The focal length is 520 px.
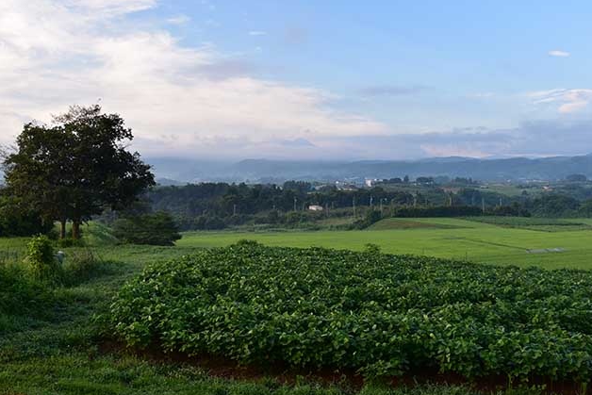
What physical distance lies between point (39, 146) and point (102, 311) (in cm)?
1739

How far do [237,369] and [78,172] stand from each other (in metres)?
20.6

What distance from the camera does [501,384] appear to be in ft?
20.8

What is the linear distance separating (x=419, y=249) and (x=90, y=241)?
1929cm

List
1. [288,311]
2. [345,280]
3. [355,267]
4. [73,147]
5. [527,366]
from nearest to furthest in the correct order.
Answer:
[527,366], [288,311], [345,280], [355,267], [73,147]

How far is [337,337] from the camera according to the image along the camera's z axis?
257 inches

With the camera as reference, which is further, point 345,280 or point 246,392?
point 345,280

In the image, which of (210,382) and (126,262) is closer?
(210,382)

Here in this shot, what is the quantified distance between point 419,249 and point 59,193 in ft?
68.8

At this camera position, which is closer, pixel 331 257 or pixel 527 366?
pixel 527 366

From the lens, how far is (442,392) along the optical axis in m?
6.05

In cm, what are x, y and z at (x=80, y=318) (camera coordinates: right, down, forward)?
(-392, 220, 962)

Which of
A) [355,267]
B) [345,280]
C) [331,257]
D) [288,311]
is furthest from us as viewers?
[331,257]

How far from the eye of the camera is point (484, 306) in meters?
8.46

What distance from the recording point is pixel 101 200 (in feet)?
82.9

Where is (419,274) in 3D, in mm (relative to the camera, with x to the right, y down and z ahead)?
(2878, 1796, 12092)

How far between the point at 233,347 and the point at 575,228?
56.7m

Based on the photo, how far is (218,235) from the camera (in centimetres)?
5443

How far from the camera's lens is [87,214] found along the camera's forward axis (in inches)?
996

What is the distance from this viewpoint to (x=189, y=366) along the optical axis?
707 cm

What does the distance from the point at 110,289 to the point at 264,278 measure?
4055mm

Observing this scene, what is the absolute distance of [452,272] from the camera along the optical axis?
12526 mm

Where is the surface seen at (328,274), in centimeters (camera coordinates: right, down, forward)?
(72, 171, 1158)
